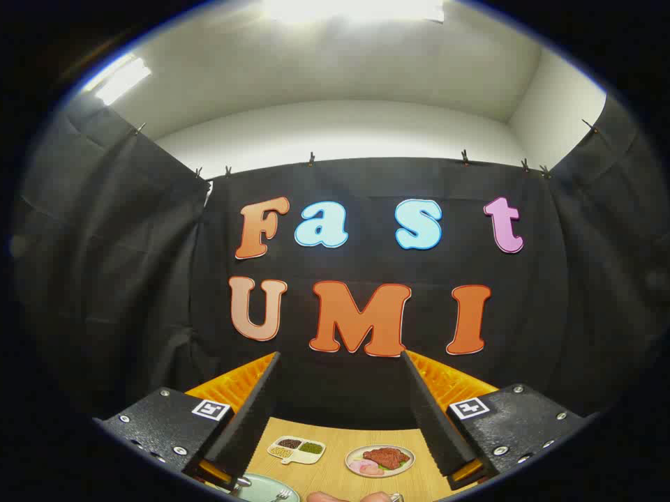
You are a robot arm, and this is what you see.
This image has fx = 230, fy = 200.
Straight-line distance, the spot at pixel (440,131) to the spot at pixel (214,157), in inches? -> Around 69.5 in, point to point.
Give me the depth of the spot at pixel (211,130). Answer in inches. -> 66.3 in or so.
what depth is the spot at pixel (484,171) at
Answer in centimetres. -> The depth is 81.8 cm.
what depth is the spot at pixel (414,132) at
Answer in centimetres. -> About 134.0 cm from the camera.
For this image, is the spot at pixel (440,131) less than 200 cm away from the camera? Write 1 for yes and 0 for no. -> 1
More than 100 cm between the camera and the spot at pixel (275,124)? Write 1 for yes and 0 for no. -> 1
